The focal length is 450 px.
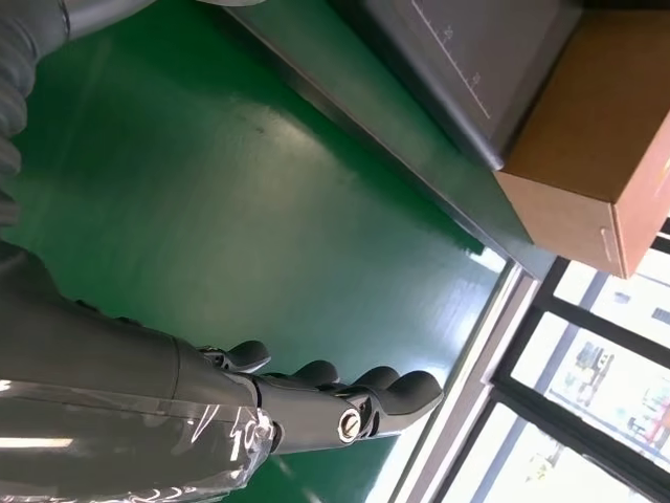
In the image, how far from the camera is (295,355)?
0.44m

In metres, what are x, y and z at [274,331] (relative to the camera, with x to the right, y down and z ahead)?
(-0.055, 0.073, 0.408)

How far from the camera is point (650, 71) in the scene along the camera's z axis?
416 millimetres

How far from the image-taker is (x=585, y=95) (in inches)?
17.15

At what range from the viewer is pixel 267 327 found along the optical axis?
1.312 ft

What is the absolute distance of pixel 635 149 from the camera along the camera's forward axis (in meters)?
0.41

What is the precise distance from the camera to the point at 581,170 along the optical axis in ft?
1.41

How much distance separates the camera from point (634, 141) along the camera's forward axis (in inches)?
16.08

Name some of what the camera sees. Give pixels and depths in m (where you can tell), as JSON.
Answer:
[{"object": "belt", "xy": [378, 92]}, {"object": "box", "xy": [620, 126], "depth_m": 0.417}]

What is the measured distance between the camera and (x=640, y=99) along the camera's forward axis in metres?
0.41

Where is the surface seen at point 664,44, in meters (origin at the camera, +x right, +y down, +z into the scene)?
(0.299, -0.188, 0.418)
